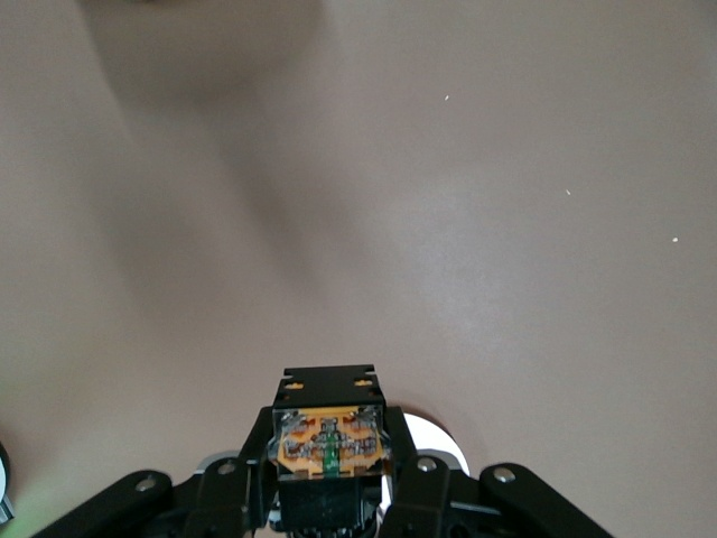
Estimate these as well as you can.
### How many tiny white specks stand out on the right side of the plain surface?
Three

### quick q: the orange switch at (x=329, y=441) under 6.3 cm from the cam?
nope

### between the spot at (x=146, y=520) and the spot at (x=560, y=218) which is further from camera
the spot at (x=560, y=218)

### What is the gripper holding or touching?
A black part with a clear, orange-lit window

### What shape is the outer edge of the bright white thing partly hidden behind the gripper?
Curved, like part of a circle

